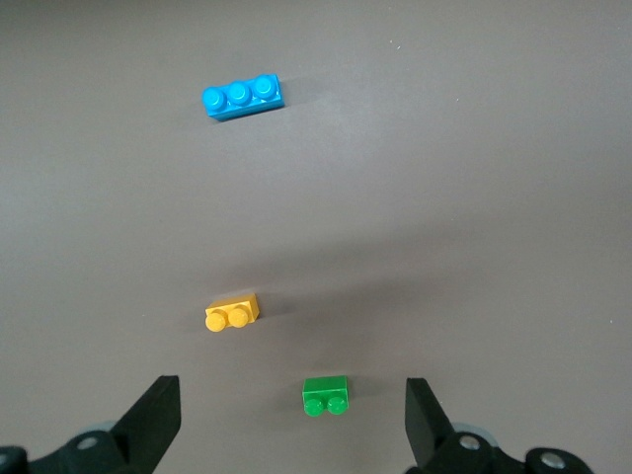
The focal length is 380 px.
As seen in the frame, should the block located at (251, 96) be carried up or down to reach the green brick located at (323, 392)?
down
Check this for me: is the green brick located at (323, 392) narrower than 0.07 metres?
yes
